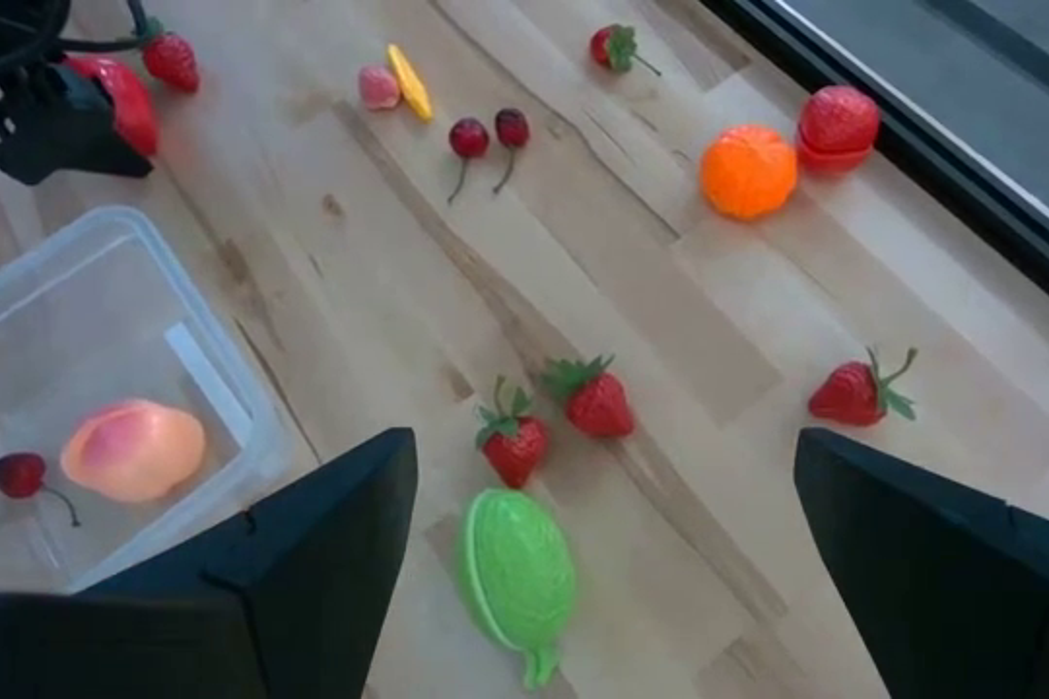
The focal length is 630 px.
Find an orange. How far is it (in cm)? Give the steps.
Location: (750, 158)
Edge pixels: (714, 207), (781, 139)
Apparent size = √((781 - 714)² + (207 - 139)²) = 95 px
Real size ≈ 4.9 cm
Depth = focal length · real size / apparent size = 630 · 4.9 / 95 = 32.5 cm
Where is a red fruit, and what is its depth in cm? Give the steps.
Location: (853, 399)
Edge pixels: (861, 364), (864, 426)
Apparent size = √((864 - 861)² + (426 - 364)²) = 62 px
Real size ≈ 3.0 cm
Depth = focal length · real size / apparent size = 630 · 3.0 / 62 = 30.5 cm
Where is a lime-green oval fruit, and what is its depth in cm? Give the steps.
Location: (517, 569)
Edge pixels: (467, 604), (573, 568)
Apparent size = √((573 - 467)² + (604 - 568)²) = 112 px
Real size ≈ 4.8 cm
Depth = focal length · real size / apparent size = 630 · 4.8 / 112 = 27.0 cm
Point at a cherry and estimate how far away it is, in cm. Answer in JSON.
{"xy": [20, 466], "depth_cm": 32.8}
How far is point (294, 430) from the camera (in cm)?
33.8
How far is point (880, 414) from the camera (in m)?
0.297
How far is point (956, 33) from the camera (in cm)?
144.6
